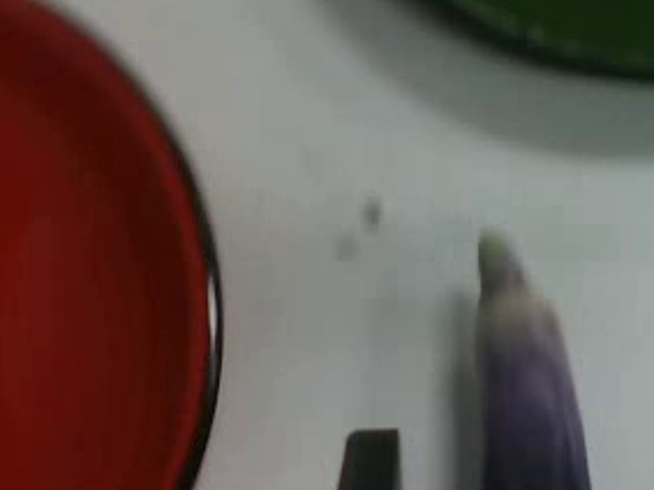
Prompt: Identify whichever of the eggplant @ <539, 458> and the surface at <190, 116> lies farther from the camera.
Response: The farther one is the surface at <190, 116>.

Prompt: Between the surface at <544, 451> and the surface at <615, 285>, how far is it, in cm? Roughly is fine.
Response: 7 centimeters or so.

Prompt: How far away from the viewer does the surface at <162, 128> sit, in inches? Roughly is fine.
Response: Maybe 16 inches.

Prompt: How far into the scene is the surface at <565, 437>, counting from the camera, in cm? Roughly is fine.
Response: About 36 centimeters.

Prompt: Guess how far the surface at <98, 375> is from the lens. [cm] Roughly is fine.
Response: Close to 40 centimeters.

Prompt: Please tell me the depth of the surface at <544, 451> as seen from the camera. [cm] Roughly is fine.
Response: Approximately 35 centimeters.

